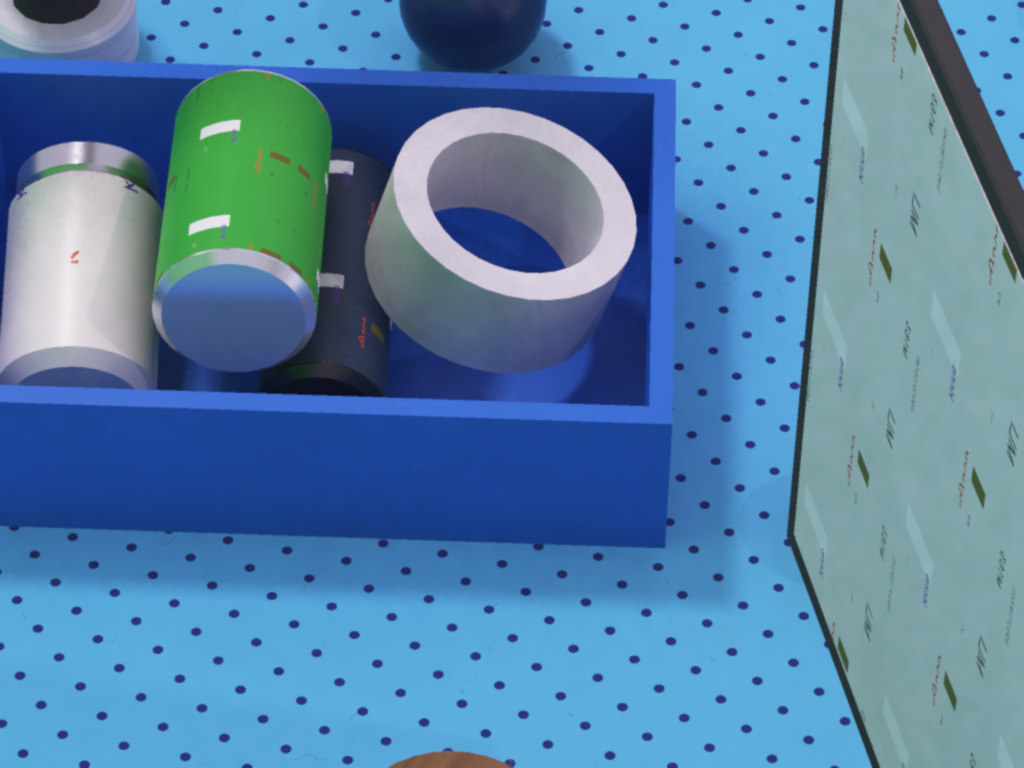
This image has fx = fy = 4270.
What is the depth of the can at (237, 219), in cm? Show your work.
True size ≈ 6.5 cm
Endpoints: (164, 211), (323, 230)
Size in the image = sqrt((323 - 164)^2 + (230 - 211)^2) = 160 px
Depth = focal length * true size / size in the image = 4270 * 6.5 / 160 = 173.5 cm
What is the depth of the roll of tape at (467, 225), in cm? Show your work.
True size ≈ 10.2 cm
Endpoints: (386, 189), (612, 291)
Size in the image = sqrt((612 - 386)^2 + (291 - 189)^2) = 248 px
Depth = focal length * true size / size in the image = 4270 * 10.2 / 248 = 175.6 cm
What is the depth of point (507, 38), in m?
1.898
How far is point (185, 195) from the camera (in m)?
1.726
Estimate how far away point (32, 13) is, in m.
1.902
